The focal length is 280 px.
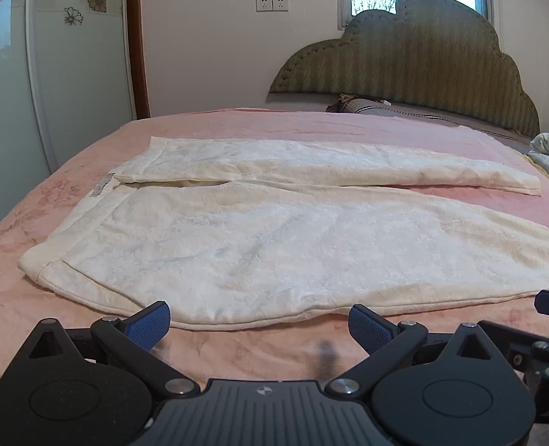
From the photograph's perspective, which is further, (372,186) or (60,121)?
(60,121)

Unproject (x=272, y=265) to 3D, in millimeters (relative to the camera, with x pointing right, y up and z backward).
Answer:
(-2, -33, -221)

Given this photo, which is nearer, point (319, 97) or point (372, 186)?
point (372, 186)

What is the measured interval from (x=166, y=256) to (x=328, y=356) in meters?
0.15

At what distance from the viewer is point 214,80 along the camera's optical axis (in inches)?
54.84

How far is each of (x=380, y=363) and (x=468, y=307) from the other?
17.1 centimetres

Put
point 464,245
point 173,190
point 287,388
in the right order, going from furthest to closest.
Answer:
point 173,190
point 464,245
point 287,388

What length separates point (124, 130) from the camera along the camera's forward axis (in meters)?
0.62

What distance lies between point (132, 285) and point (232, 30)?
151.2cm

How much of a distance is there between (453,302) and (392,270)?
0.195 feet

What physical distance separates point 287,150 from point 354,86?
4.047 ft

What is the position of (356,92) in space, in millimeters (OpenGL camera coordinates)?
(449, 719, -1387)

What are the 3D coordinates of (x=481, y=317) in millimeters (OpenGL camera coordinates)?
(166, -72, -171)

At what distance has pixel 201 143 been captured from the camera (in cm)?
44.8

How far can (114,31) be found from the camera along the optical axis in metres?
1.03

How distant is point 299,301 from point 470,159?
1.883 feet

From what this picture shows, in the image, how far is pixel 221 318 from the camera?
172mm

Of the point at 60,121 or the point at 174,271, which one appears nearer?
the point at 174,271

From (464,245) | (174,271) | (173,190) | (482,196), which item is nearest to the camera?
(174,271)

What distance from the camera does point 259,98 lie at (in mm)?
1451

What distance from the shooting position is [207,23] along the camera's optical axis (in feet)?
3.97

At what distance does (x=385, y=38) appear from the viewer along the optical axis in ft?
3.99

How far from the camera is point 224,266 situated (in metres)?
0.22
